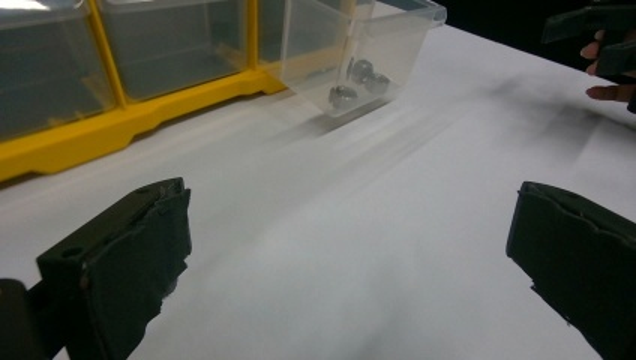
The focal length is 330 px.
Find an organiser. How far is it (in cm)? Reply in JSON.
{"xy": [177, 41], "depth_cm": 24.7}
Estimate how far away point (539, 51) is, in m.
0.57
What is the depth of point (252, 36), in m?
0.29
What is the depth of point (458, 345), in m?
0.17
